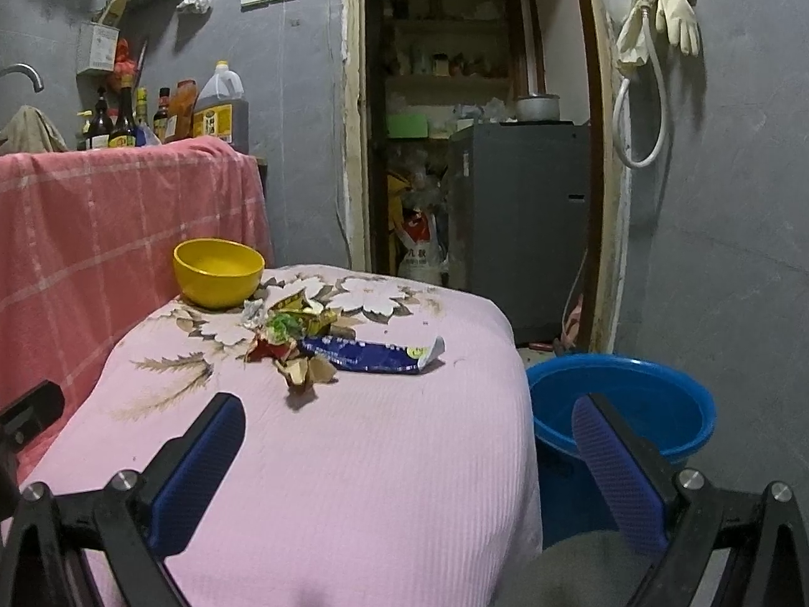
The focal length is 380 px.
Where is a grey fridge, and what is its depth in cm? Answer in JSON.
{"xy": [516, 181], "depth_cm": 125.8}
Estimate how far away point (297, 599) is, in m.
0.140
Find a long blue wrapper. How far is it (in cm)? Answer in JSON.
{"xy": [350, 355], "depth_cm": 37.9}
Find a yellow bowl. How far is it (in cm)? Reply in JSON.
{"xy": [215, 263], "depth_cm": 56.0}
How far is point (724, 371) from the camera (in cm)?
60.6
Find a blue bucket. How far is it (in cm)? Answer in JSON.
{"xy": [661, 403], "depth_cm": 44.7}
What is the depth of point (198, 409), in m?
0.286
